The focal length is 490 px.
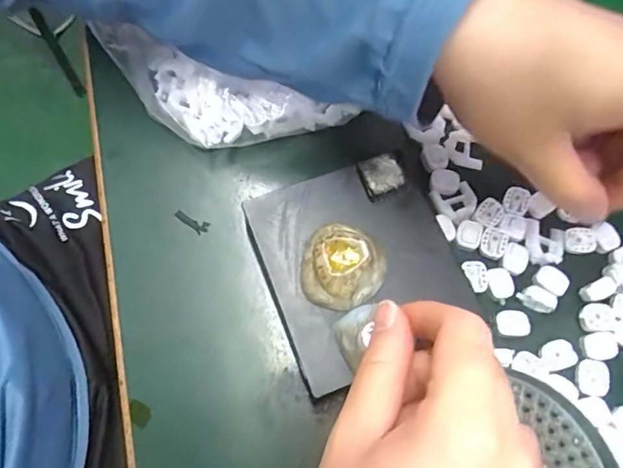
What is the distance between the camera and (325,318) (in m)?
0.23

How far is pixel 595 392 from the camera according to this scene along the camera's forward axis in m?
0.23

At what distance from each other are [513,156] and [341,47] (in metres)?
0.09

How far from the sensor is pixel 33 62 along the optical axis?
1261mm

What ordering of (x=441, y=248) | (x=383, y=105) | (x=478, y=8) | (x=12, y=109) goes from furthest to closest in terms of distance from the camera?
(x=12, y=109)
(x=441, y=248)
(x=383, y=105)
(x=478, y=8)

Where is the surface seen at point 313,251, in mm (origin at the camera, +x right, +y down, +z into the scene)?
(1, 8, 235)

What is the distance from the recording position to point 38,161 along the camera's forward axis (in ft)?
4.24

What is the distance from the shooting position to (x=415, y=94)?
204mm

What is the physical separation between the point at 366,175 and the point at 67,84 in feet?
4.17

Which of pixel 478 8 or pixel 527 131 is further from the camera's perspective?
pixel 527 131

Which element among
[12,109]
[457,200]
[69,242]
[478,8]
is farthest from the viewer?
[12,109]

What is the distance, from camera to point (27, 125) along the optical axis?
128.3 cm

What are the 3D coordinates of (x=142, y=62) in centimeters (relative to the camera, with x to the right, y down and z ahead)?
(-10.4, -10.5, 30.1)

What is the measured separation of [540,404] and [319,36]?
0.20m

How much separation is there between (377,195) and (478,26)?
95mm

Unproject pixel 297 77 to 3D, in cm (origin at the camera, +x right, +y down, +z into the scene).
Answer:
(-0.7, -7.5, 23.4)

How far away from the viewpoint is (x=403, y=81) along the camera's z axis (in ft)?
0.65

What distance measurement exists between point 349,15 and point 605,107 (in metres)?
0.10

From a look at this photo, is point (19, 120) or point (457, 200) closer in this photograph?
point (457, 200)

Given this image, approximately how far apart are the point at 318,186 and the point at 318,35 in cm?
7.7

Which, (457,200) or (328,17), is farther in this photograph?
(457,200)

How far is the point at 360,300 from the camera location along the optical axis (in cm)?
23.2

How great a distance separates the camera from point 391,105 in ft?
0.70
